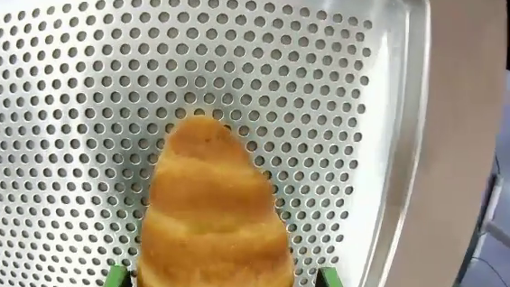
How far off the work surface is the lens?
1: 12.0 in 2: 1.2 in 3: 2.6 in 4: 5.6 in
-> 4
